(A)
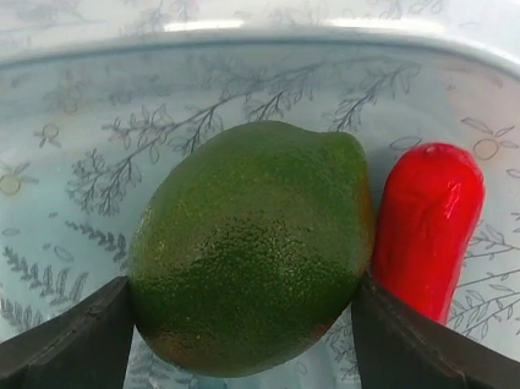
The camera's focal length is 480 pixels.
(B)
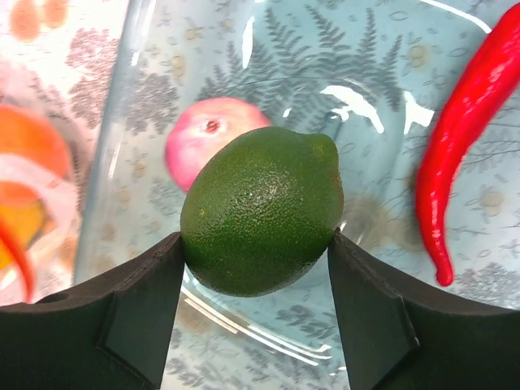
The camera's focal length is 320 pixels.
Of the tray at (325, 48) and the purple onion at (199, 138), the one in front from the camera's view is the purple onion.
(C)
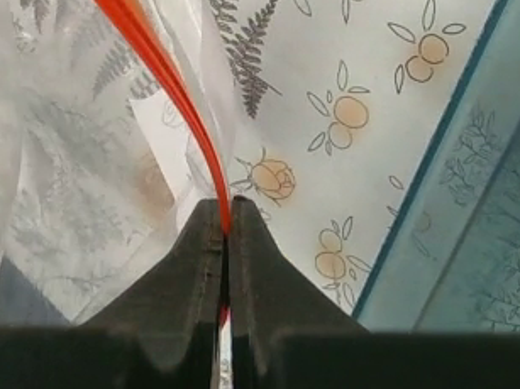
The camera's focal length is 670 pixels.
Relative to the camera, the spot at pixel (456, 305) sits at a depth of 233 mm.
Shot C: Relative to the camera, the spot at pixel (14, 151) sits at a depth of 338 mm.
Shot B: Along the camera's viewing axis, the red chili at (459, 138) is 186 mm out.
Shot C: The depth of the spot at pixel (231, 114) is 256 mm.
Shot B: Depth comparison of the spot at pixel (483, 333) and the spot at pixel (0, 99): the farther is the spot at pixel (0, 99).
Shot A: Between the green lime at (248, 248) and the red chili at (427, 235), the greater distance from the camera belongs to the red chili.
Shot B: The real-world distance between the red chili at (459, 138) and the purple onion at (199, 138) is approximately 155 mm.
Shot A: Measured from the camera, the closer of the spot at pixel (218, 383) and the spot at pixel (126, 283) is the spot at pixel (126, 283).
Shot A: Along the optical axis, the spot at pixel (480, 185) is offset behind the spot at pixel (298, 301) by 24 mm.
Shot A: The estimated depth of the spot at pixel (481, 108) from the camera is 171 mm.
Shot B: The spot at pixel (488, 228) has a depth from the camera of 211 mm.
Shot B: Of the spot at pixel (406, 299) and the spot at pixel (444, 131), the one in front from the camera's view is the spot at pixel (406, 299).
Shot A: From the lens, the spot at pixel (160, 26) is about 169 mm away.
